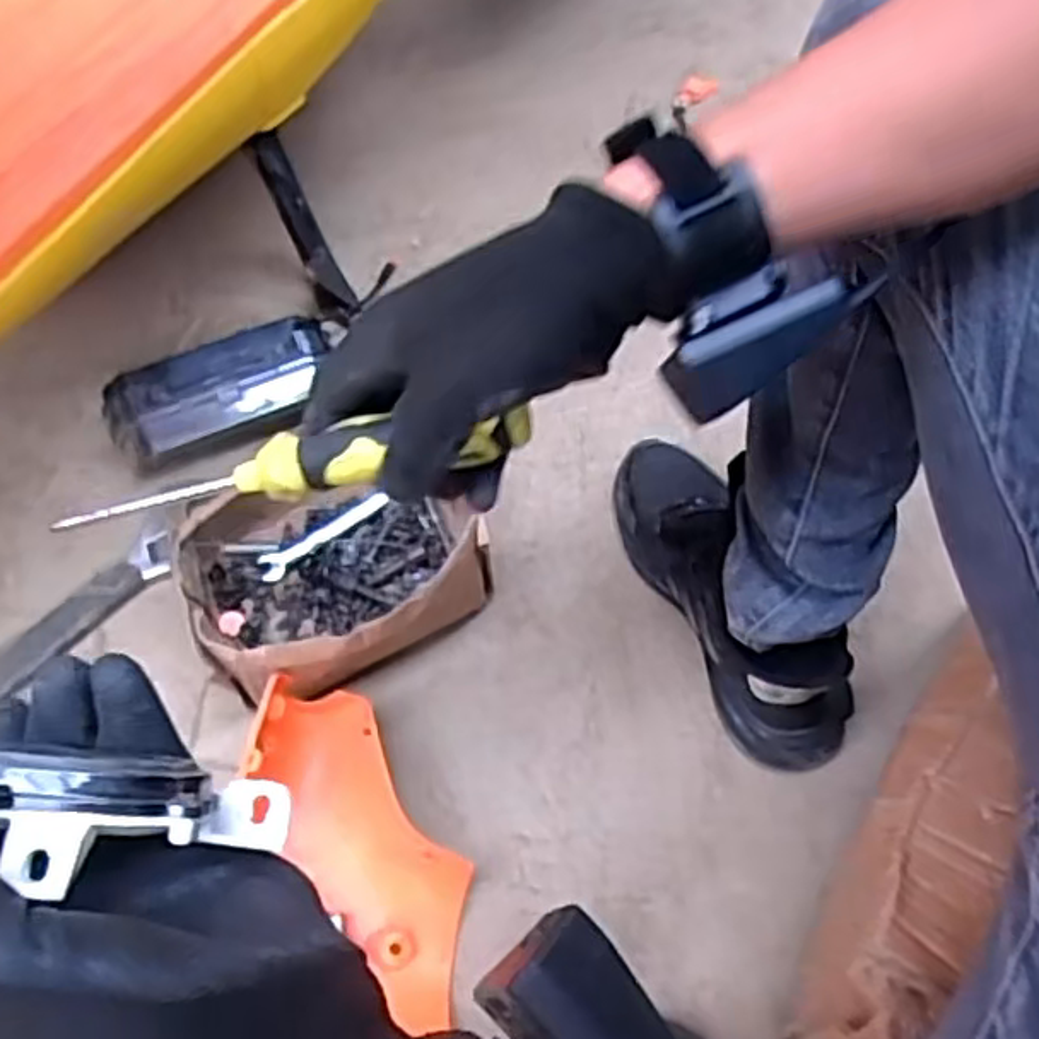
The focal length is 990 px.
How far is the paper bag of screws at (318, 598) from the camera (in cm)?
72.0
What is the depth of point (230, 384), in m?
0.773
